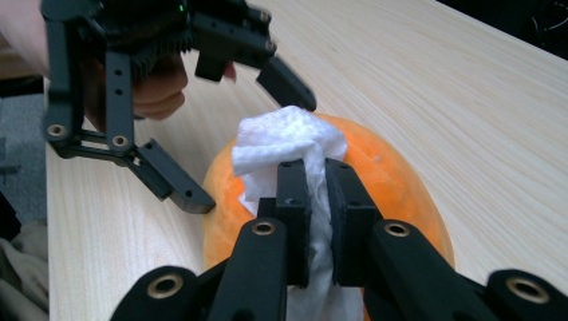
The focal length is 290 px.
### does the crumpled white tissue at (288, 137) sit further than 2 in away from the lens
yes

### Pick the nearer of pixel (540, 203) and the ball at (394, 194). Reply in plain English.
The ball at (394, 194) is in front.

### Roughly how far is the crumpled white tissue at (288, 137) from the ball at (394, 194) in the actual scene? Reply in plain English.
1.9 in

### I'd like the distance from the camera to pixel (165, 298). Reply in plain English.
That's 2.1 in.

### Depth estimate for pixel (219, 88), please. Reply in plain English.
I'd estimate 13.2 in.

